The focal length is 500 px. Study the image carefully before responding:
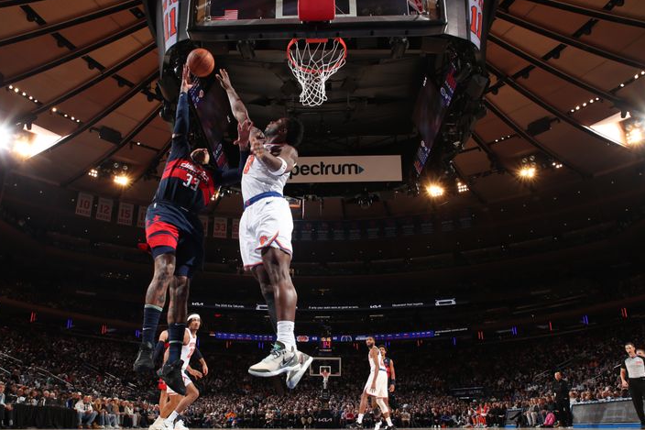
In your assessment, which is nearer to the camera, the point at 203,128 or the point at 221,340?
the point at 203,128

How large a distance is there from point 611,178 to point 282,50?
24.0m

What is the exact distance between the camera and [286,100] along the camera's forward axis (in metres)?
11.6

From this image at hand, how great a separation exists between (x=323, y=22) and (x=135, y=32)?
7.49 metres

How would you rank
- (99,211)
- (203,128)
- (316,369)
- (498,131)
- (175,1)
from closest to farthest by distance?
(175,1) → (203,128) → (498,131) → (99,211) → (316,369)

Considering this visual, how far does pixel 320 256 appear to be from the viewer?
3660 centimetres

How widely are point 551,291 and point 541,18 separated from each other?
24742 mm

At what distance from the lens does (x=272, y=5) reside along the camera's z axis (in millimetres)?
7129

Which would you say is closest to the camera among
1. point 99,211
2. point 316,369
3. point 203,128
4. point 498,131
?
point 203,128

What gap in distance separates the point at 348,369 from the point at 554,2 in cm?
2895

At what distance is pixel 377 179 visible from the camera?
11520mm

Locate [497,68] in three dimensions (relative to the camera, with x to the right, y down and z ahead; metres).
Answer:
(4.76, -4.00, 13.82)

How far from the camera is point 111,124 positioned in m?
17.3

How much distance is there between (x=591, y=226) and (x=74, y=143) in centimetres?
2929

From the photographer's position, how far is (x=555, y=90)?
1496cm

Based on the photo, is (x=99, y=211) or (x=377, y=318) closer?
(x=99, y=211)

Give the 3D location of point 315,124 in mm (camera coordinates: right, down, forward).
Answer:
(-170, -2212, 12234)

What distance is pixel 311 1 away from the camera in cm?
661

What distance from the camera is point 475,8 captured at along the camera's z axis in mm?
8097

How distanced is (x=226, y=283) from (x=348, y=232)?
31.6 feet

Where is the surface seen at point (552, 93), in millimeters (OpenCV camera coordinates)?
(6844, -3622, 15096)

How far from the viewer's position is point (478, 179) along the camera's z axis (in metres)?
24.6

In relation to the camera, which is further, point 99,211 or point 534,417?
point 99,211
